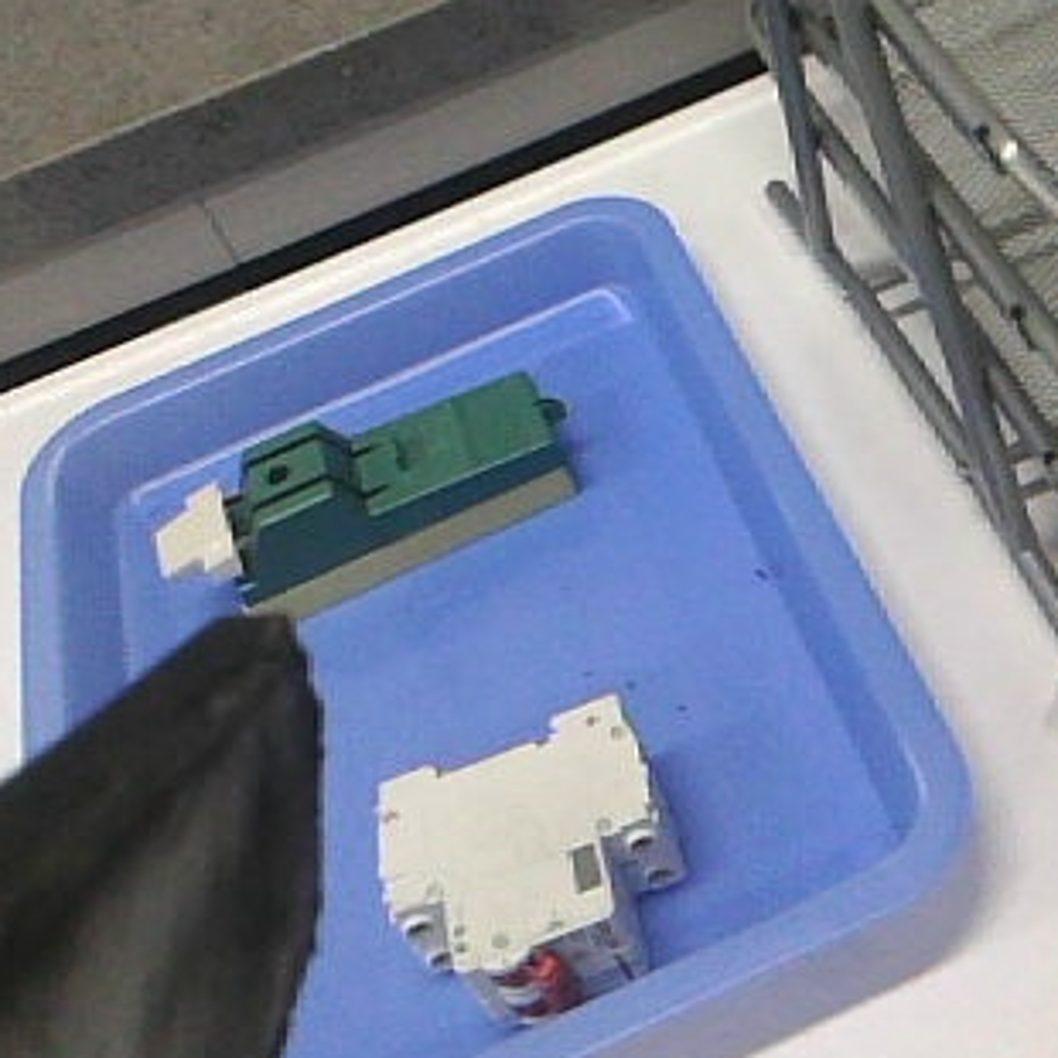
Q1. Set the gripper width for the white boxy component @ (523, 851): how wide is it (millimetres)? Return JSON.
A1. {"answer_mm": 75}

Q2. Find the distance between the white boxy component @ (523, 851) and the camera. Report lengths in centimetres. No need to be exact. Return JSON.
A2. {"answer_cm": 44}

